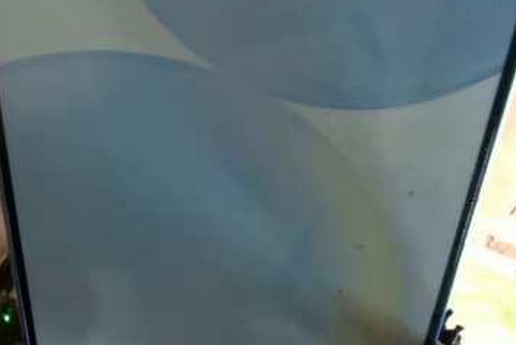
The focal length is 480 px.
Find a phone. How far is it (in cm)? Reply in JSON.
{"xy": [248, 85], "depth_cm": 7.0}
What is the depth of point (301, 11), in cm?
6.6
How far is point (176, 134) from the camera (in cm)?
7.4
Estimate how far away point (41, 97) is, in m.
0.071
